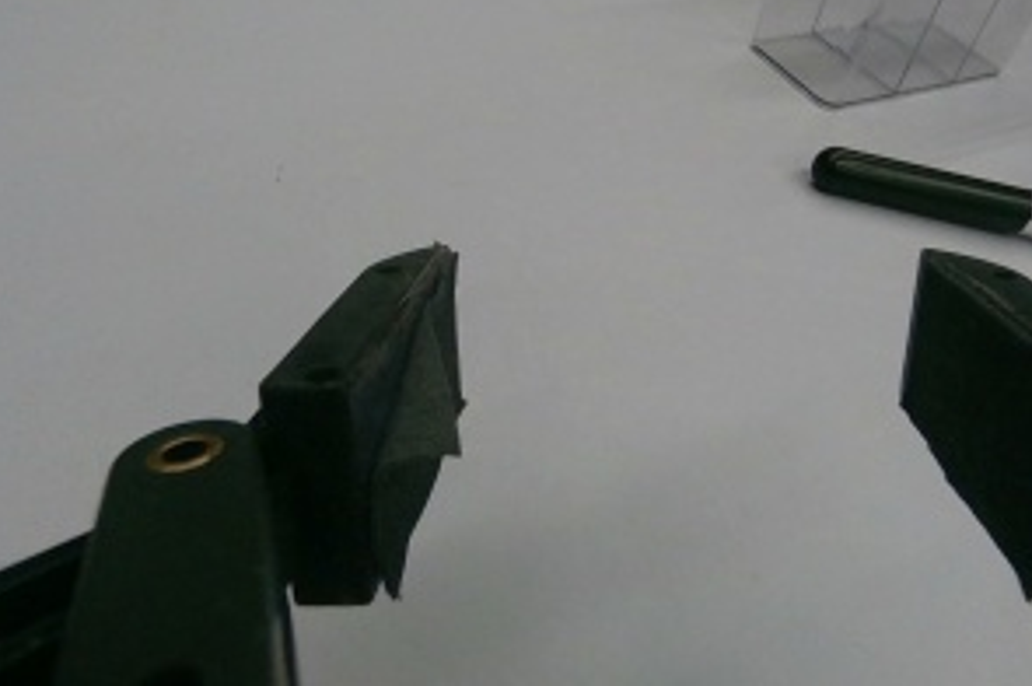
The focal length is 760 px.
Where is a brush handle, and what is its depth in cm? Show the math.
Position in the image: (949, 197)
Edges: (812, 165), (1030, 216)
Size in pixels = √((1030 − 812)² + (216 − 165)²) = 224 px
True size ≈ 8.1 cm
Depth = focal length × true size ÷ size in pixels = 760 × 8.1 ÷ 224 = 27.5 cm
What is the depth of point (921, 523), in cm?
18.8
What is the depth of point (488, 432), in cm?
18.5
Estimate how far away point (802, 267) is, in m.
0.250
